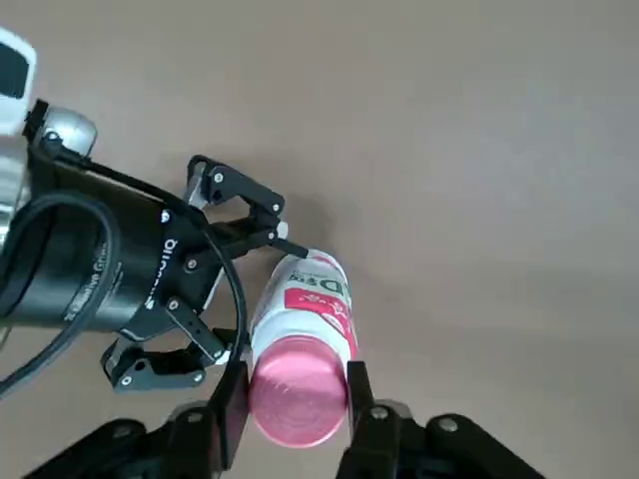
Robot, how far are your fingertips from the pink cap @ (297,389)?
Approx. 0.7 centimetres.

